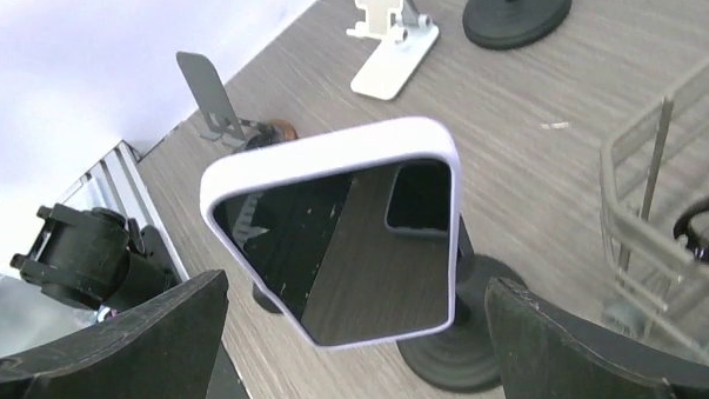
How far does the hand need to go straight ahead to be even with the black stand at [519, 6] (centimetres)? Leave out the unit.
40.2
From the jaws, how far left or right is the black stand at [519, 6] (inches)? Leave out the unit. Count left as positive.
-6.4
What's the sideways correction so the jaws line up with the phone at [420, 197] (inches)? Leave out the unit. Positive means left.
-0.8
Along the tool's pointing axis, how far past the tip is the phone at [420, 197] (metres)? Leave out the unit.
0.017
